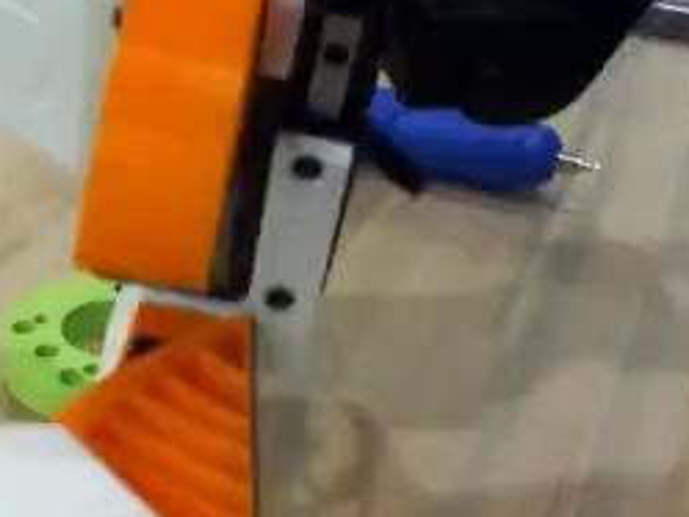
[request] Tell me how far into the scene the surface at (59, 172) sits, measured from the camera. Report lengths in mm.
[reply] Somewhere near 559 mm.
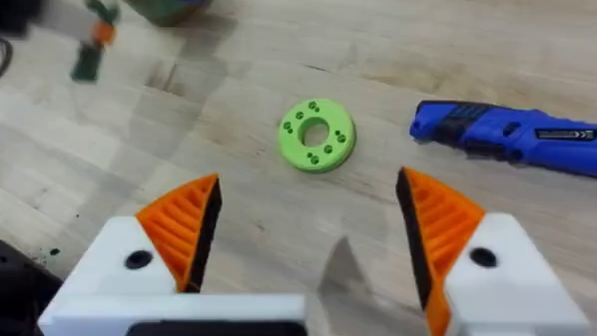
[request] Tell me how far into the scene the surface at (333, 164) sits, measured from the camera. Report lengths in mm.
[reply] Somewhere near 408 mm.
